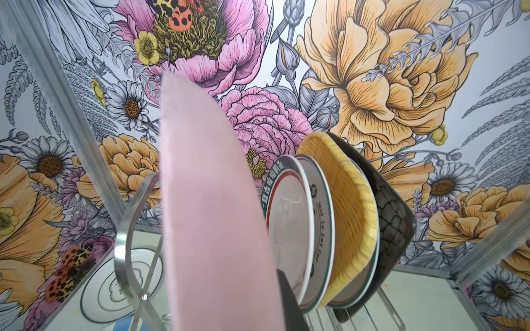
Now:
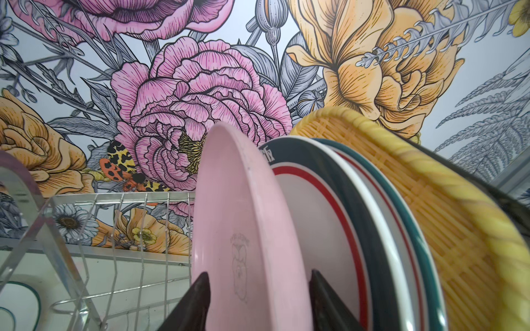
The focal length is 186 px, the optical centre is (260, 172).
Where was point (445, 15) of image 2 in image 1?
[442, 23]
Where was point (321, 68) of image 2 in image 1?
[332, 89]
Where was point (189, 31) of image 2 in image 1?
[235, 86]
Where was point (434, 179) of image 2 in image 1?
[349, 174]
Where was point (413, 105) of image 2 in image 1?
[429, 102]
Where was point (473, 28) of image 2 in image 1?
[479, 25]
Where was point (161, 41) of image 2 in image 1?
[219, 95]
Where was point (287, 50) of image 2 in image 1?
[302, 82]
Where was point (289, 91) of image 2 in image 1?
[308, 110]
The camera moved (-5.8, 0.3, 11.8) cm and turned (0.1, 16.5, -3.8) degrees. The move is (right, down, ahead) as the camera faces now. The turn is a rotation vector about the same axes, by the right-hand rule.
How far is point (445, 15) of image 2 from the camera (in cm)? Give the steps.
Same point in image 1: (442, 23)
Lens distortion: small, but non-square pixels can throw off triangulation
Depth ≈ 28.9 cm
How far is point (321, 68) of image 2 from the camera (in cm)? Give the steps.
Same point in image 1: (332, 89)
Lens distortion: small, but non-square pixels can throw off triangulation
Depth ≈ 31.2 cm
